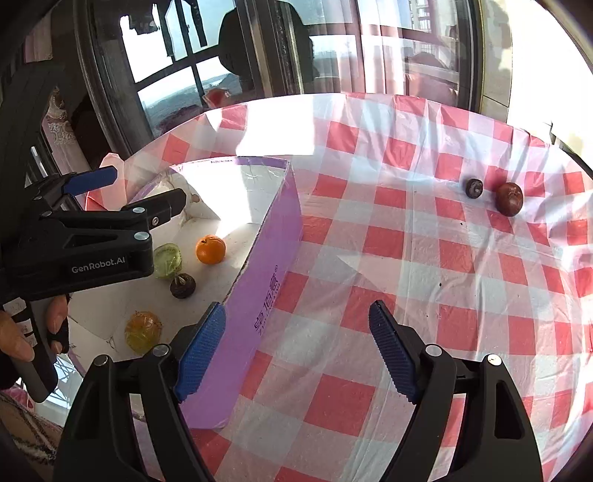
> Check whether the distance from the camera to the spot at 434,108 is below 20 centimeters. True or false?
false
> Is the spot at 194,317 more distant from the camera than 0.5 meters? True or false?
false
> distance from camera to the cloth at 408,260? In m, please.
0.283 meters
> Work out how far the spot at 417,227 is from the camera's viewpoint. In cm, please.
32.0 centimeters
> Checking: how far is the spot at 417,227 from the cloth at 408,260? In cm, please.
7.1 centimeters
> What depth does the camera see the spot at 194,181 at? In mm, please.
350 millimeters
